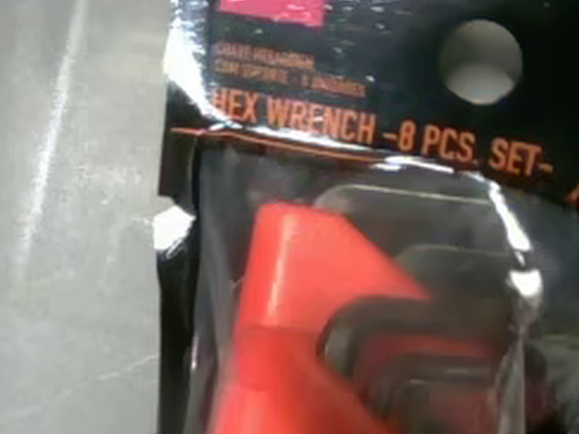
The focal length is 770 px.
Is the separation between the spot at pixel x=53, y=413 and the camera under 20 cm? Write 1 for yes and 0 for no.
1
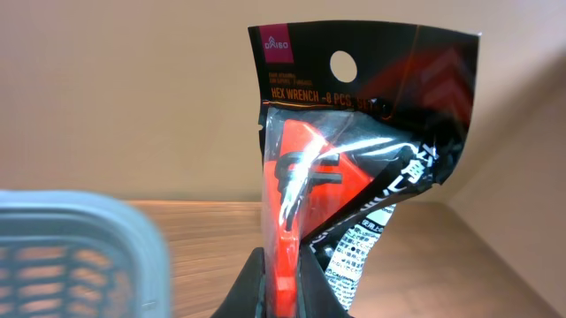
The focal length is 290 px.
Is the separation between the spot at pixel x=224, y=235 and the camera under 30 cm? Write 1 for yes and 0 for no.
0
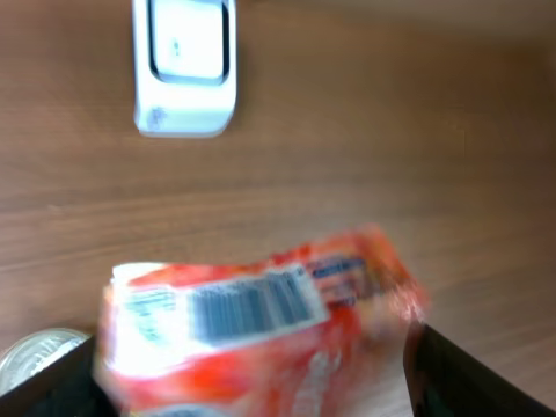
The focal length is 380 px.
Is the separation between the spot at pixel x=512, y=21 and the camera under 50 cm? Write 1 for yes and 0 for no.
0
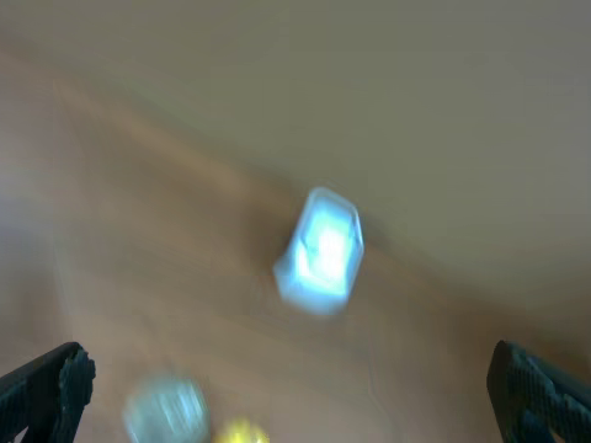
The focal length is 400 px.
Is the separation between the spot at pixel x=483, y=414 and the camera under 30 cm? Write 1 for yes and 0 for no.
0
